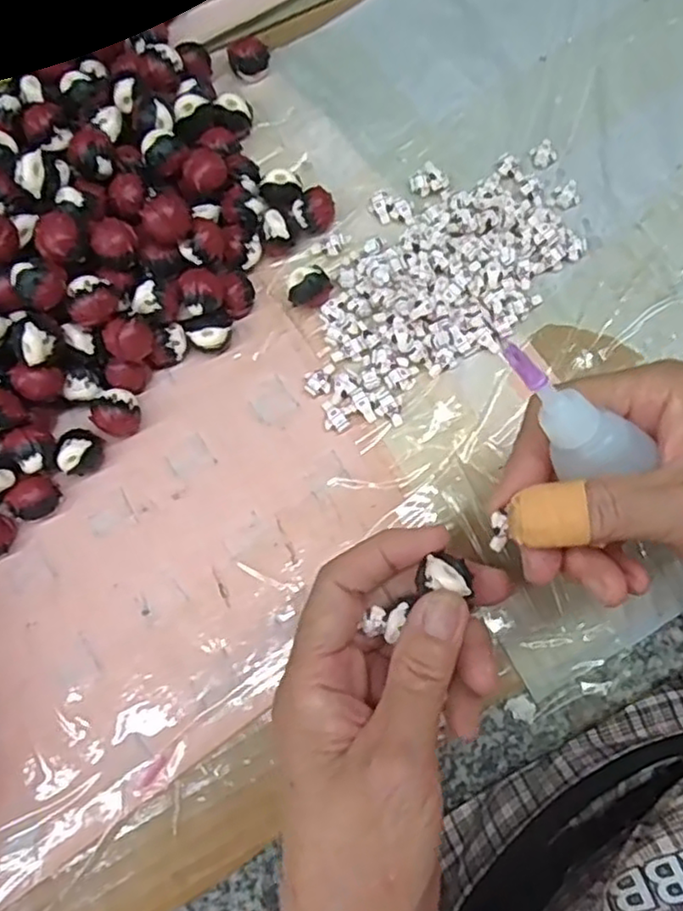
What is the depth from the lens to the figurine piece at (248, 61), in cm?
34.6
